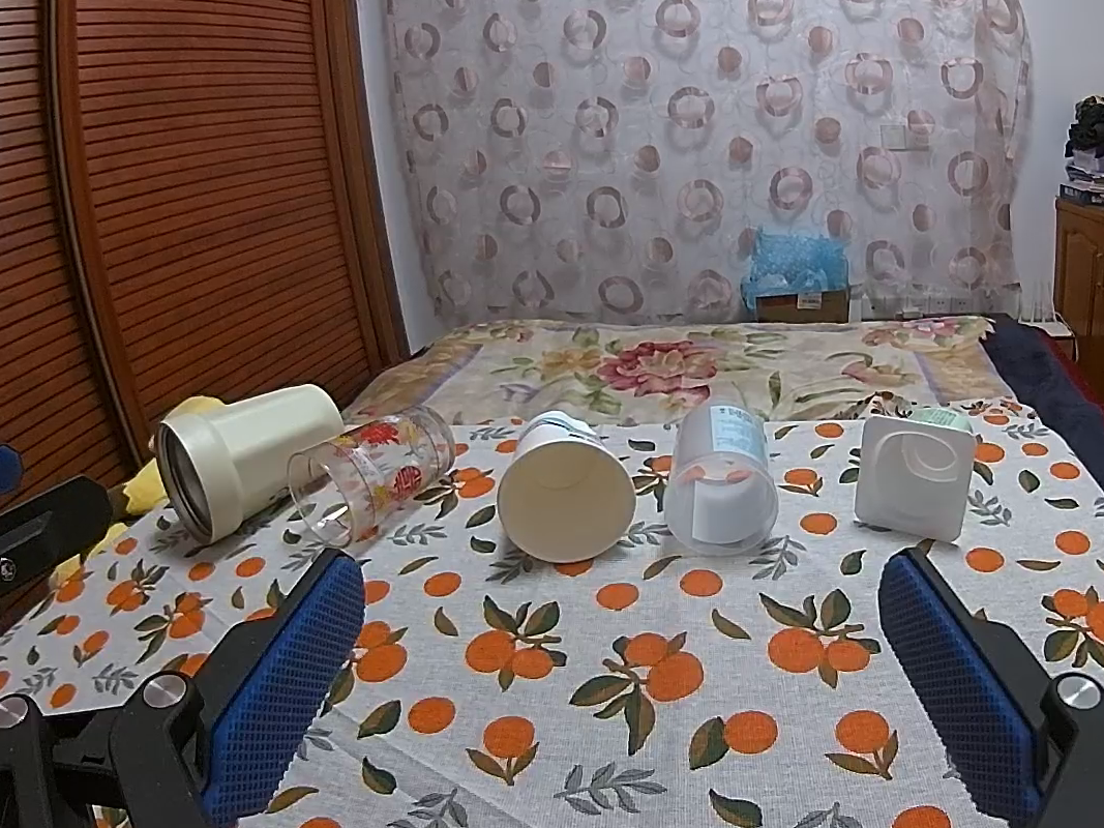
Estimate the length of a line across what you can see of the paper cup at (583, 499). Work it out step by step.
Physical size ≈ 7.0 cm
Endpoints: (508, 467), (632, 520)
Size in pixels = sqrt((632 - 508)^2 + (520 - 467)^2) = 135 px
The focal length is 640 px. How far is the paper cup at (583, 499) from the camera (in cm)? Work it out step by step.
Distance = focal length * physical size / size in pixels = 640 * 7.0 / 135 = 33.2 cm
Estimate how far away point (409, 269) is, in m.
2.381
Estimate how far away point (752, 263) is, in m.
2.131
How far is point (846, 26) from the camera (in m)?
1.777
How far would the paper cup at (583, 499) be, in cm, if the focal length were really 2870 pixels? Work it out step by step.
Distance = focal length * physical size / size in pixels = 2870 * 7.0 / 135 = 148.8 cm
